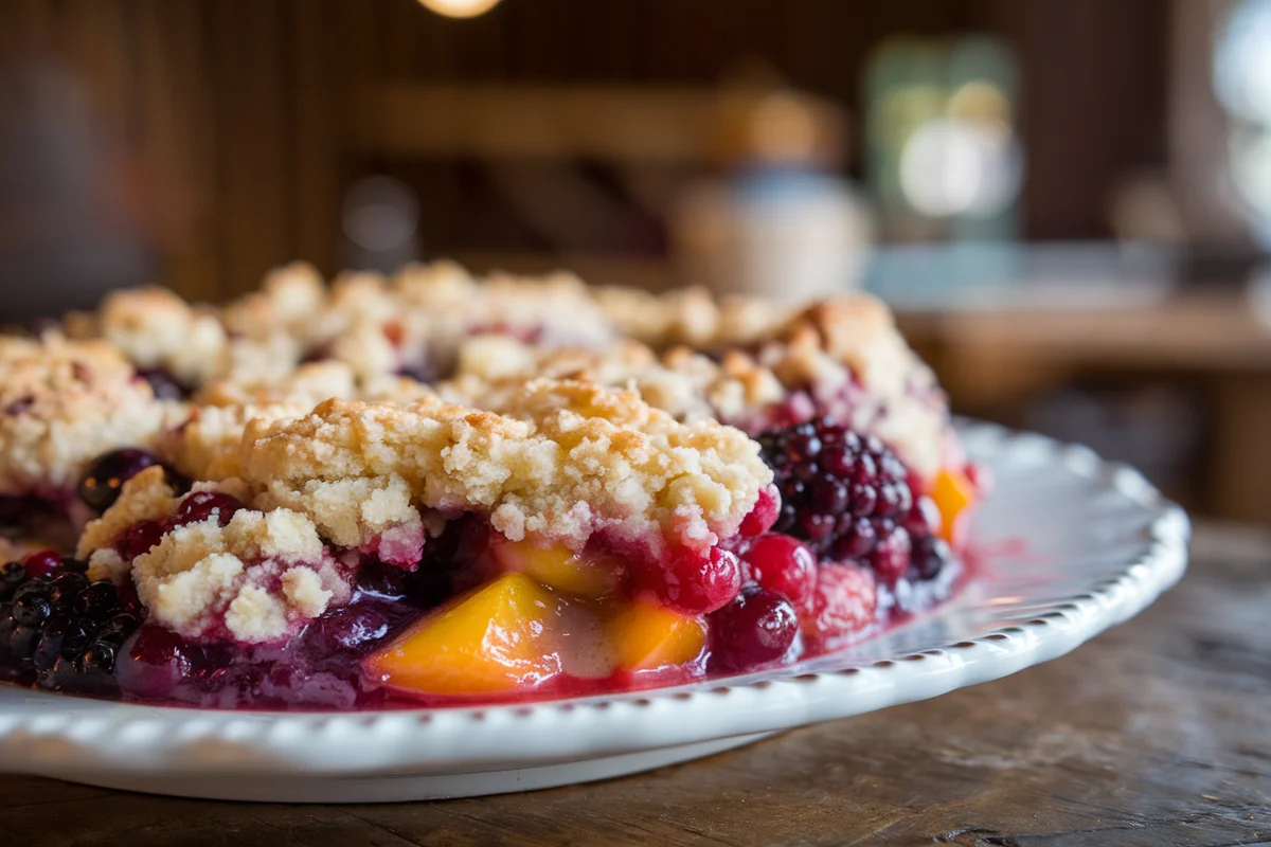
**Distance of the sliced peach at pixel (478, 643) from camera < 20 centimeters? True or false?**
false

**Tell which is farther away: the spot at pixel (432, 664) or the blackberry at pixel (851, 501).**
My answer is the blackberry at pixel (851, 501).

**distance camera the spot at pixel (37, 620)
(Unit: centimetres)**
Roughly 25.8 centimeters.

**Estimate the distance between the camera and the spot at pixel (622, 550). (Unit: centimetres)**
Looks like 26.5 centimeters.

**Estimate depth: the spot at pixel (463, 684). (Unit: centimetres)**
Depth: 25.2 centimeters.

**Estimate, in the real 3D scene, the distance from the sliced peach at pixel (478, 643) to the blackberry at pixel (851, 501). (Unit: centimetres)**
Around 7.0 centimeters.

